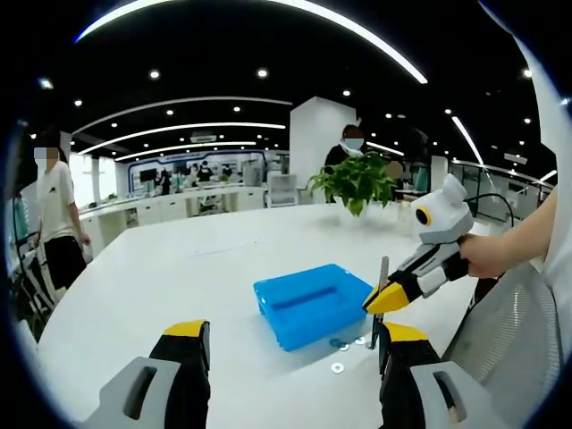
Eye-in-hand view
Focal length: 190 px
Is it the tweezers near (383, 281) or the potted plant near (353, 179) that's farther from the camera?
The potted plant.
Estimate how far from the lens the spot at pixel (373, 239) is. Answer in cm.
Approx. 65.4 cm.
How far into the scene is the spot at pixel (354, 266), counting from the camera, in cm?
Approx. 46.1 cm.
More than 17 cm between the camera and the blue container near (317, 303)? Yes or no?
Yes.
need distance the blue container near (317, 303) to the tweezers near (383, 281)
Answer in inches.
Approx. 6.0 in.
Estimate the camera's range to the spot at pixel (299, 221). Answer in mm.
Approx. 905 mm.
